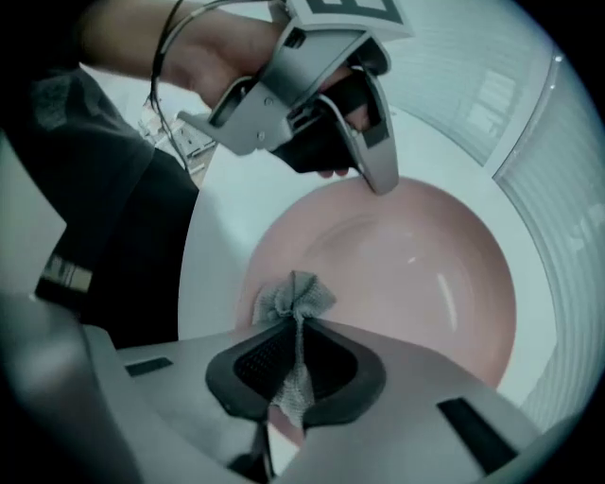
How far back from the lens is the cloth seen at [296, 297]?
Estimated at 10.9 cm.
How far back from the lens is pixel [386, 243]?
Estimated at 13.4 cm.
How far back from the lens is pixel [306, 285]?
Estimated at 11.0 cm.
How far back from the lens is pixel [348, 322]?
Estimated at 11.1 cm.
How far back from the lens is pixel [424, 332]?
Estimated at 9.1 cm.
How far back from the lens is pixel [281, 198]?
Estimated at 17.8 cm.
Answer this for the image: pixel [412, 236] closer to the camera than pixel [257, 210]?
yes
How long would a straight line from pixel [412, 236] to the cloth seen at [296, 297] be?
approx 13.4 cm
